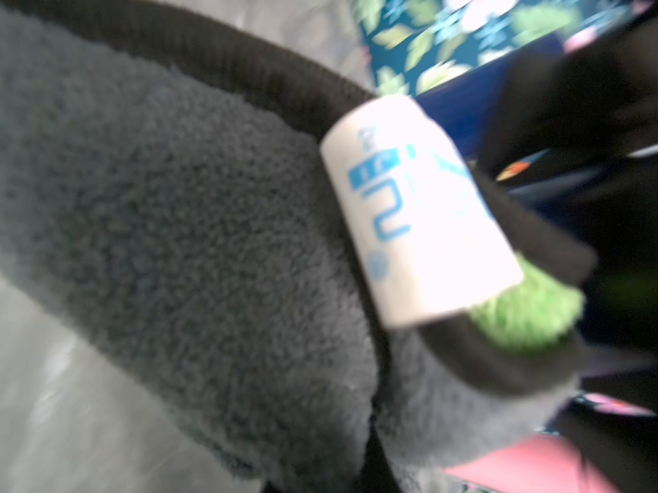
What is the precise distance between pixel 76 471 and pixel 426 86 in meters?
0.54

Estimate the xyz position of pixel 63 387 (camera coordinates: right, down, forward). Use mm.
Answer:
(-124, 62, 128)

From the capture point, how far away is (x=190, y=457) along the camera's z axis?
169 mm

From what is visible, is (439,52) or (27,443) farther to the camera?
(439,52)

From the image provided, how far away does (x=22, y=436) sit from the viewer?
115 mm

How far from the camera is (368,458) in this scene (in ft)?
0.22

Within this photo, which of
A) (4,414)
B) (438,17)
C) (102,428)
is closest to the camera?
(4,414)

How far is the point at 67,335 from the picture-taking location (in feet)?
0.43

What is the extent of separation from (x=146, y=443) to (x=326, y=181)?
0.18m

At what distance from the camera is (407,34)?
0.43m

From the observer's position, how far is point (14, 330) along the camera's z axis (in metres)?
0.12

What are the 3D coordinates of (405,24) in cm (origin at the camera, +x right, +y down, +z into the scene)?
(11.9, -32.5, 42.9)

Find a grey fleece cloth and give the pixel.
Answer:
[154, 205]

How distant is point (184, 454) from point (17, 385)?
9.2 centimetres

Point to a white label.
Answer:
(419, 210)

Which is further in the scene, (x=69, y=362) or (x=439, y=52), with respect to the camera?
(x=439, y=52)

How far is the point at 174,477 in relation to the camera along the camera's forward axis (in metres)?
0.16

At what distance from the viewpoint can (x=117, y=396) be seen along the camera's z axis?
5.64 inches
